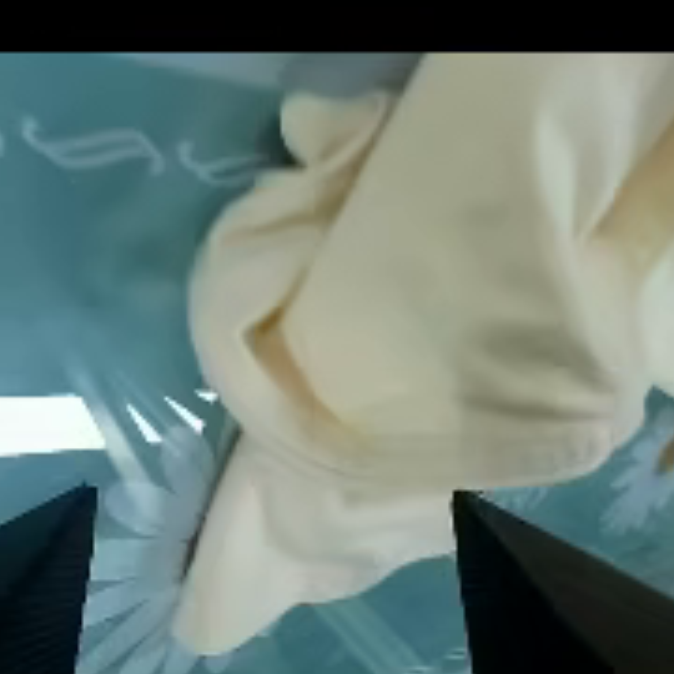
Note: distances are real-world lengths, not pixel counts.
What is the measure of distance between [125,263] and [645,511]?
41.3cm

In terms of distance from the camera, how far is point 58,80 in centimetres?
16.9

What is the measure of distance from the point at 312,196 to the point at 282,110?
25mm

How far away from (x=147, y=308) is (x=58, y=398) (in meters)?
0.029

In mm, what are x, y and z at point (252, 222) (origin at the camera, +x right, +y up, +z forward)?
(-20, 27, 217)

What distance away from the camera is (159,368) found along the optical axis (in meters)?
0.219

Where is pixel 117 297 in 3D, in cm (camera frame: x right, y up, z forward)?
(-4.9, 0.9, 20.2)

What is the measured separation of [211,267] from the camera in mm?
214

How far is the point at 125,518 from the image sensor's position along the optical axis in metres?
0.235

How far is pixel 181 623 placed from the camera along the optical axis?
27.4 centimetres

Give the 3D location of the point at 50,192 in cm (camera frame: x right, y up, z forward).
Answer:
(-5.7, 2.9, 17.8)

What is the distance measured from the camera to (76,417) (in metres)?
0.209

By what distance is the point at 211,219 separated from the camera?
208mm

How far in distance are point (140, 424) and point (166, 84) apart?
0.085 meters

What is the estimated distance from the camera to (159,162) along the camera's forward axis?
191 mm

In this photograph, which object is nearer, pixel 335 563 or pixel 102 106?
pixel 102 106

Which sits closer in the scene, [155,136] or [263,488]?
[155,136]

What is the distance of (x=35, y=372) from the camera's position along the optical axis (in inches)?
7.68

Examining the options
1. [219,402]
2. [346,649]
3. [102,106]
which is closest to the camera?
[102,106]

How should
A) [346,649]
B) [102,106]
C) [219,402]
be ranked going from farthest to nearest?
[346,649] → [219,402] → [102,106]

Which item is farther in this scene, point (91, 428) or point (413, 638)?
point (413, 638)

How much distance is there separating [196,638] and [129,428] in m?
0.096

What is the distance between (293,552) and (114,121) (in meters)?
0.161
